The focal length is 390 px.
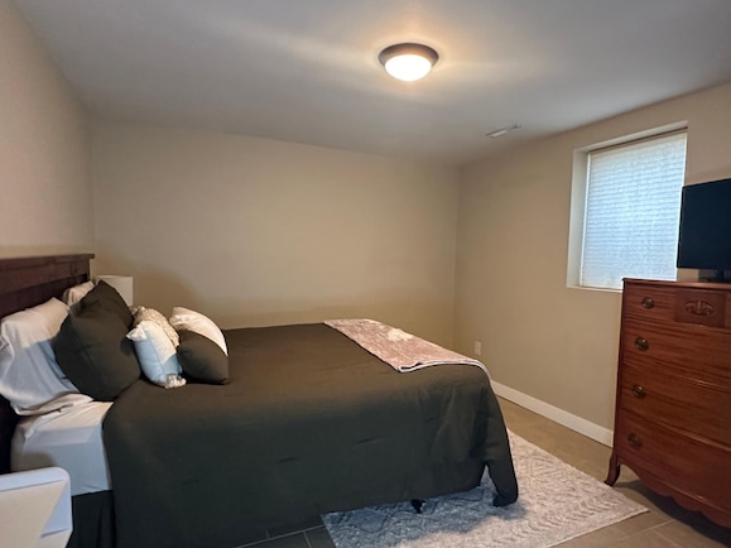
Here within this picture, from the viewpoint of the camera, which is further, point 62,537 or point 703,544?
point 703,544

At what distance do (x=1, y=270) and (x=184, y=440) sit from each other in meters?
0.86

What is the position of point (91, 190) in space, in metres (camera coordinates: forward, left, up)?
(3.14, 2.14, 0.65)

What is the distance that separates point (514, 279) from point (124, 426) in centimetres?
322

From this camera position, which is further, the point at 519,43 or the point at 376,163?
the point at 376,163

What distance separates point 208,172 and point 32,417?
2478 millimetres

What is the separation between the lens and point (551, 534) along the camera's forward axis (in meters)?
1.83

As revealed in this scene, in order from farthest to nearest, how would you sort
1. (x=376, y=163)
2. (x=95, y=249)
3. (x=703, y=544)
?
(x=376, y=163), (x=95, y=249), (x=703, y=544)

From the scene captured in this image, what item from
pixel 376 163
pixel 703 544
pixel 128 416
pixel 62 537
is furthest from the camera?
pixel 376 163

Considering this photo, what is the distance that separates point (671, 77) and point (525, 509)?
2470 mm

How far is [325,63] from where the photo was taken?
2.11 metres

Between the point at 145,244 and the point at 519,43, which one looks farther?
the point at 145,244

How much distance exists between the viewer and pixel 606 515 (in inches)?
77.0

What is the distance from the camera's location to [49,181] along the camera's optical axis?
6.98 ft

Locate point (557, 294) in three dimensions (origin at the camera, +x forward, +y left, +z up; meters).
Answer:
(3.21, -1.60, -0.18)

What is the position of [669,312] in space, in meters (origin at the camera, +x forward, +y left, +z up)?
(1.94, -1.55, -0.20)

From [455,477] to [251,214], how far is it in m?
2.75

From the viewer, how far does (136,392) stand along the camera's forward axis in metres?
1.64

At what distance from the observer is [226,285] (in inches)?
141

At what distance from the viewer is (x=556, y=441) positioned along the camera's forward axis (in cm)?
281

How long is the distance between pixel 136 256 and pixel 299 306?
1.44 meters

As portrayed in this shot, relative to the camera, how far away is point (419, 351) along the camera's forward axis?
2376mm

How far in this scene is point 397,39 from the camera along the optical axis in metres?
1.85
